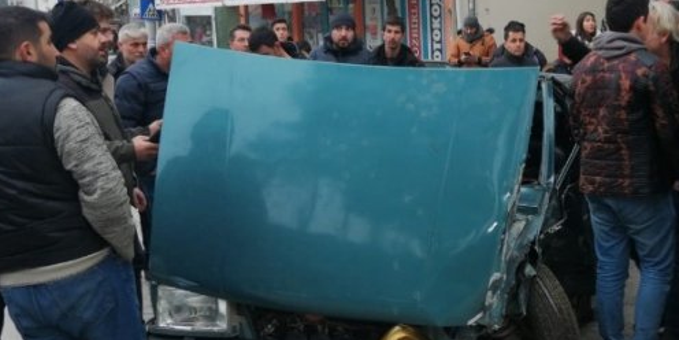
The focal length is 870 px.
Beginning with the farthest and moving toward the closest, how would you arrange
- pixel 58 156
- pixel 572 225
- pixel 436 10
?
1. pixel 436 10
2. pixel 572 225
3. pixel 58 156

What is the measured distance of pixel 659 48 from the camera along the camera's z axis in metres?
4.29

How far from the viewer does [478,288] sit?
11.1 feet

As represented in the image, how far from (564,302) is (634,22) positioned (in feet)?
4.66

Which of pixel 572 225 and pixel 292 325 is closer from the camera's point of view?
pixel 292 325

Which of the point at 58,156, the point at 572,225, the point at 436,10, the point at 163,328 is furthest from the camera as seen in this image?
the point at 436,10

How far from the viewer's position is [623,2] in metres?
4.13

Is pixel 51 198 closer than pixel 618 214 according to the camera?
Yes

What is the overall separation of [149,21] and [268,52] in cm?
1562

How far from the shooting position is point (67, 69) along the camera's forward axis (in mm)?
3773

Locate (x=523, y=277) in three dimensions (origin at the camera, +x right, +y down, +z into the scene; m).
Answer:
(0.83, 0.48, 3.83)

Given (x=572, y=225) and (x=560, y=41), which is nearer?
(x=572, y=225)

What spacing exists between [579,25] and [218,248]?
7299 mm

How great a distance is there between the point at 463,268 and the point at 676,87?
69.5 inches

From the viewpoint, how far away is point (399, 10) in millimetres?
15578

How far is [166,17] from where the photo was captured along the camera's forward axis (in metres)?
27.8

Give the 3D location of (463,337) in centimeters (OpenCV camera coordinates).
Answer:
(51, 69, 352)

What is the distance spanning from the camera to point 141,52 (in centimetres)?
608

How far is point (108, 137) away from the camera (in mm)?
3790

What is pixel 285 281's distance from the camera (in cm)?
348

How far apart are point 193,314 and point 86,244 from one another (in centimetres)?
67

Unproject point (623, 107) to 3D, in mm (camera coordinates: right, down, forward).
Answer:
(1352, -297, 4011)

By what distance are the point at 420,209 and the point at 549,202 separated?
39.7 inches
